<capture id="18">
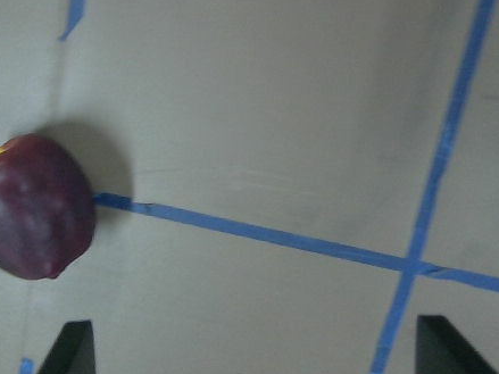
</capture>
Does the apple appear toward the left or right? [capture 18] Left.
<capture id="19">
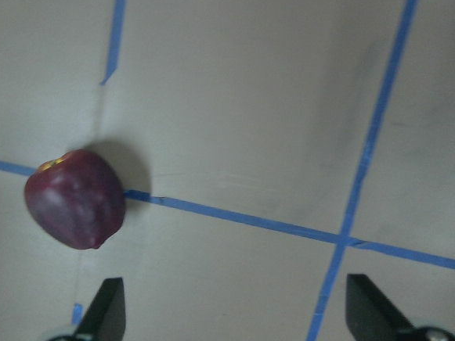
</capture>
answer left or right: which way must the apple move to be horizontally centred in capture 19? Right.
